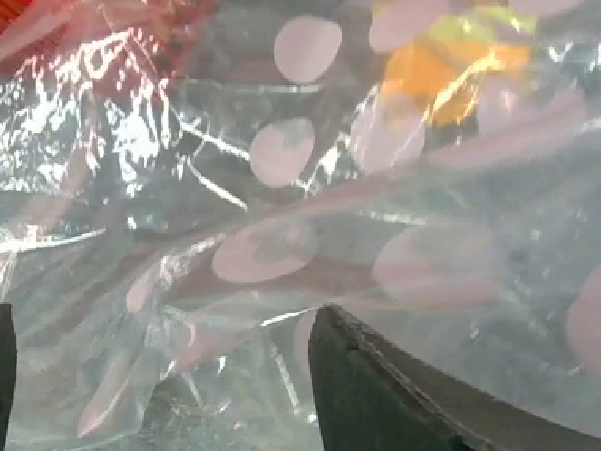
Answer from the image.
| pixel x=480, y=314 z distance from camera | 31.9 centimetres |
| pixel x=597, y=333 camera range | 31.1 centimetres |
| pixel x=43, y=238 depth from viewpoint | 25.1 centimetres |
| sensor-to-pixel x=3, y=154 distance | 24.5 centimetres |
| pixel x=453, y=397-to-pixel x=548, y=288 depth gap | 21.7 centimetres |
| distance from pixel x=3, y=154 to pixel x=548, y=288 | 23.3 centimetres |
| Euclidean pixel x=597, y=333–pixel x=453, y=397 | 23.6 centimetres |
| sensor-to-pixel x=557, y=296 distance | 31.5 centimetres |
